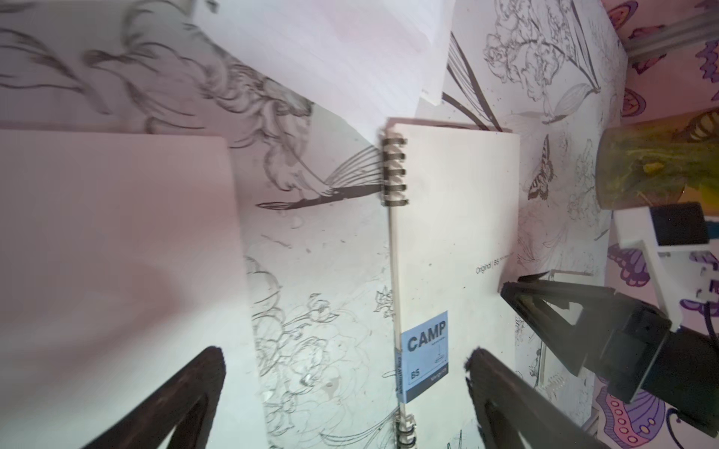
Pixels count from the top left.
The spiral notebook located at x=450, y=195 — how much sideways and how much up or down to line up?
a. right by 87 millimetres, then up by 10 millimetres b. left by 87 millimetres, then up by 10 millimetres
a
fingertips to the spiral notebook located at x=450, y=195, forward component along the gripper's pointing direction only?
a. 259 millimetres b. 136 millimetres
b
